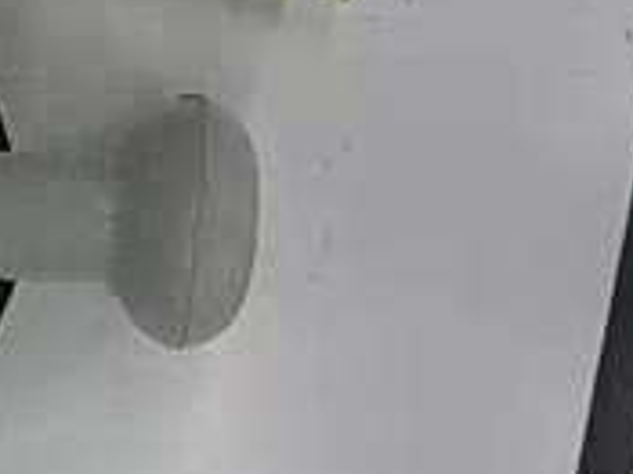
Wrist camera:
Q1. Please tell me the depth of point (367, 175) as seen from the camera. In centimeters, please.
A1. Roughly 31.8 cm

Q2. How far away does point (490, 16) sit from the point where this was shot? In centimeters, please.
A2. Roughly 35.4 cm

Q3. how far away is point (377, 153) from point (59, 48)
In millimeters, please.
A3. Roughly 139 mm

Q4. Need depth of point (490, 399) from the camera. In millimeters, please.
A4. Roughly 394 mm

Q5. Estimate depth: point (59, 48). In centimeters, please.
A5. Roughly 22.8 cm

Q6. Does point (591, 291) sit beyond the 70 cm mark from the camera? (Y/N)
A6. N

